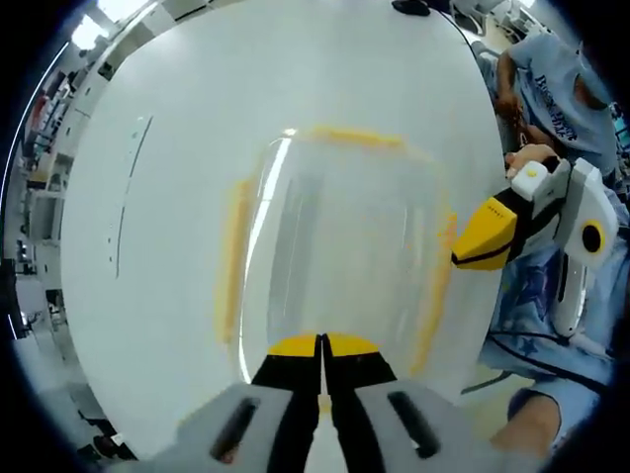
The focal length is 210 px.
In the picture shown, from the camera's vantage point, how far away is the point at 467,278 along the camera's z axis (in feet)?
0.634

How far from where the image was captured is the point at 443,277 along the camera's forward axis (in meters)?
0.197

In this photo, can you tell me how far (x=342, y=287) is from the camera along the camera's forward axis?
20.8cm

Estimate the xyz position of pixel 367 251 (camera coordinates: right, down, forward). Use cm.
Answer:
(5.3, 1.6, 20.8)

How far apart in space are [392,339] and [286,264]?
0.144 meters

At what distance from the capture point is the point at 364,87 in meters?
0.216

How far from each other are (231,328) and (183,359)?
0.406 ft

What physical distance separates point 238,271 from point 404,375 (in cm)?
23.3

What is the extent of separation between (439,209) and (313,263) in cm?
15.2

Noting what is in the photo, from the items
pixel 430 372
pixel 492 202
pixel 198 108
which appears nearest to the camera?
pixel 492 202

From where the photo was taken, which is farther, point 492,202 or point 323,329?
point 323,329

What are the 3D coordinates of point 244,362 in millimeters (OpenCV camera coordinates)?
(-88, 157, 216)

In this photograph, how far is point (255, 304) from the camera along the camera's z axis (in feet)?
0.712

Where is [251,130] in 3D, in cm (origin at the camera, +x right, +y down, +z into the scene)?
(-7.9, -13.2, 22.8)

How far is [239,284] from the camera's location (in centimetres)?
22.0

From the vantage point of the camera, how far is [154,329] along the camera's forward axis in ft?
0.765

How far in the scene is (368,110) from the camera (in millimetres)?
214

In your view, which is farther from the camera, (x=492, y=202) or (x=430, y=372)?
(x=430, y=372)

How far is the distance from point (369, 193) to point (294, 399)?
19.6cm

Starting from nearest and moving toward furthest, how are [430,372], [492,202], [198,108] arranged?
[492,202], [430,372], [198,108]

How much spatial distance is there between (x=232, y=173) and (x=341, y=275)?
0.558ft

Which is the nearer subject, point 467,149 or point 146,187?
point 467,149

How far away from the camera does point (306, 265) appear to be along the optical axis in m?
0.213
